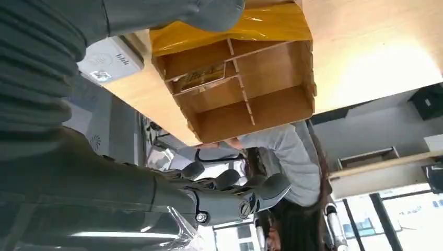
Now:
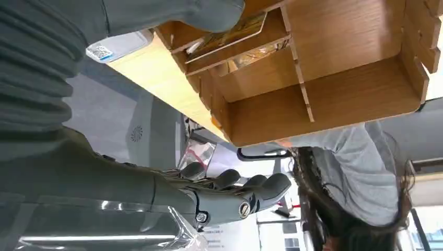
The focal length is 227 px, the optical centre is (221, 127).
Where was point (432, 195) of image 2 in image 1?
[354, 186]
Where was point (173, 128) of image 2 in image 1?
[131, 137]
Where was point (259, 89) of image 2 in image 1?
[219, 104]
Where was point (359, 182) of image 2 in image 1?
[292, 172]
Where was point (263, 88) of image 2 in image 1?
[221, 103]
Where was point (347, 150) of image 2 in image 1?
[283, 148]
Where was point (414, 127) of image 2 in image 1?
[340, 131]
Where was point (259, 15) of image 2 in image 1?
[221, 64]
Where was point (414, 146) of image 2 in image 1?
[341, 147]
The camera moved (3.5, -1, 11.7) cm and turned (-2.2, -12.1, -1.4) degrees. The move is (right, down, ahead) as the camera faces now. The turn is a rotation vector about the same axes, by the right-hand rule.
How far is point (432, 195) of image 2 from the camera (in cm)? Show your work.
In image 1: (354, 186)
Lens distortion: small
Corrected for the turn = (354, 186) rotated by (2.2, 12.1, 1.4) degrees = (425, 190)
Parallax in x = 425 - 432 = -7 px, too small to triangulate
Estimated depth ≈ 209.5 cm
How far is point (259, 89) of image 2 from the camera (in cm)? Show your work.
In image 1: (219, 104)
Lens distortion: small
Corrected for the turn = (219, 104) rotated by (2.2, 12.1, 1.4) degrees = (268, 95)
Parallax in x = 268 - 259 = 9 px, too small to triangulate
Estimated depth ≈ 28.3 cm
